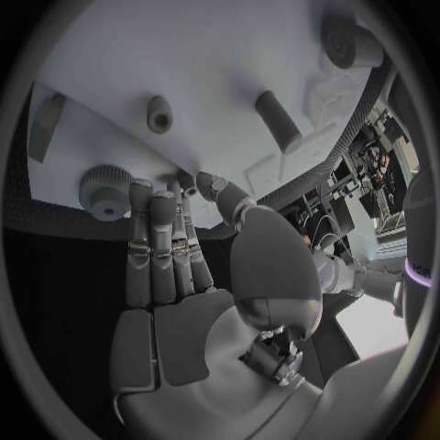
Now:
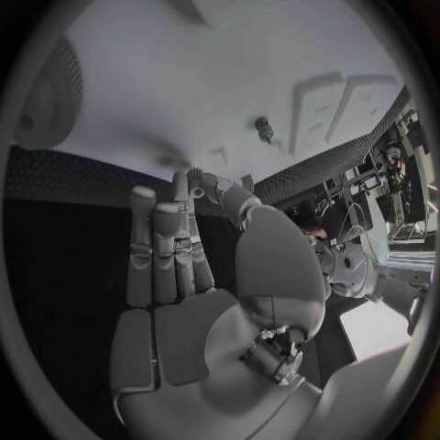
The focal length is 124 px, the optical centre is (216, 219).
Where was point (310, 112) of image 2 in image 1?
[257, 177]
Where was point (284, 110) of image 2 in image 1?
[240, 180]
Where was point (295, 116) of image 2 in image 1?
[248, 181]
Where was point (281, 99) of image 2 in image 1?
[237, 177]
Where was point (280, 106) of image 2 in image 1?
[237, 180]
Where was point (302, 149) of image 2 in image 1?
[262, 191]
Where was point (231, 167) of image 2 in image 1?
[212, 211]
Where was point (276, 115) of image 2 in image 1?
[236, 184]
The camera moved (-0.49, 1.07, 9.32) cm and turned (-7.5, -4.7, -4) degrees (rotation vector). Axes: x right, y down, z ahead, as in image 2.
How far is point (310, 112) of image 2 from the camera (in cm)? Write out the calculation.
In image 1: (257, 177)
Lens distortion: too large to triangulate
Estimated depth ~ 8.2 cm
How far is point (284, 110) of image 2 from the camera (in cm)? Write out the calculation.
In image 1: (240, 180)
Lens distortion: too large to triangulate
Estimated depth ~ 8.9 cm
